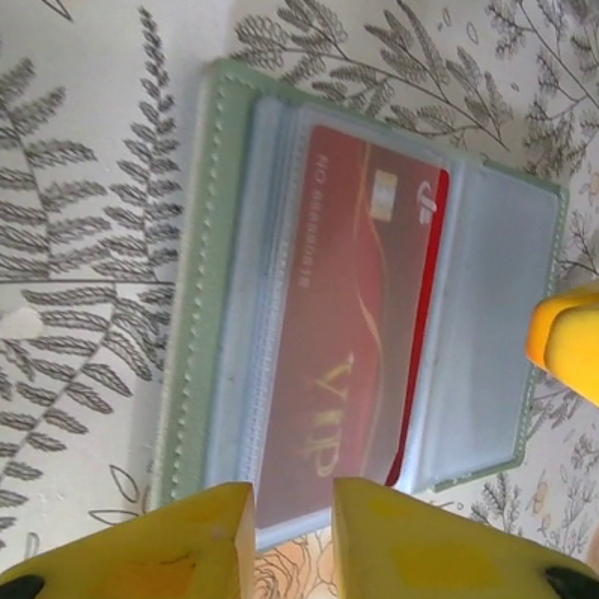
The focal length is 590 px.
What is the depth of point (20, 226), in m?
0.095
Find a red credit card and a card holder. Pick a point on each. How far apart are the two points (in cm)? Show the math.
Red credit card: pixel (373, 202), depth ≈ 13.4 cm
Card holder: pixel (366, 267), depth ≈ 13.6 cm
Gap across the image ≈ 1.5 cm
Depth gap = 13.6 − 13.4 = 0.2 cm
Straight-line distance = √(gap across the image² + depth gap²) = √(1.5² + 0.2²) = 1.5 cm
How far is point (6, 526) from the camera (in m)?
0.101
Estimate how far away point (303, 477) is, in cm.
13.4
